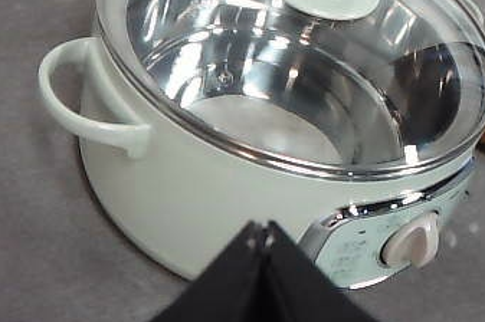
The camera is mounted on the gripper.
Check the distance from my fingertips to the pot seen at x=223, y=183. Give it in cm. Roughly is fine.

18

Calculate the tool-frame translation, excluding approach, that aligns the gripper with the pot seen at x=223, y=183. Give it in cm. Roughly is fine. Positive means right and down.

-2, 7

